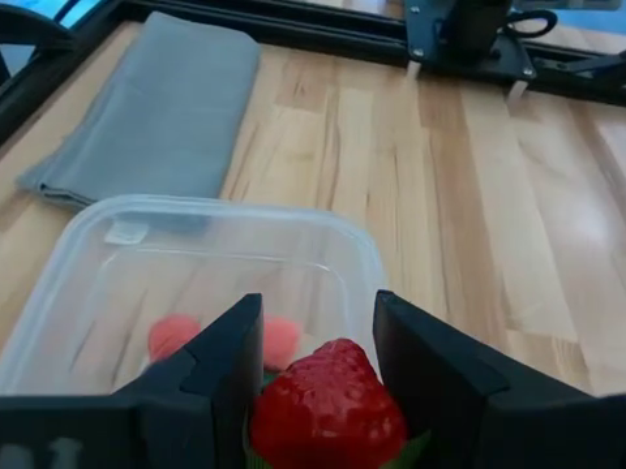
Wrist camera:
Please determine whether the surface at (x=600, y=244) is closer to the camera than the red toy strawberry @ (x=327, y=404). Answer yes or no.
no

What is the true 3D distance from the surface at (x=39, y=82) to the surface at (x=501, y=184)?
roughly 385mm

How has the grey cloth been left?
Folded and lying flat

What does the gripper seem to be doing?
It seems to be moving a red and green object into or out of a clear plastic container.

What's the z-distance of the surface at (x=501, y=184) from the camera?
roughly 349mm

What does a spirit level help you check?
Whether a surface is level or plumb

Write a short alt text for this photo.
A black gripper with a bright red object between its fingers, near a clear plastic bin on a wooden table.

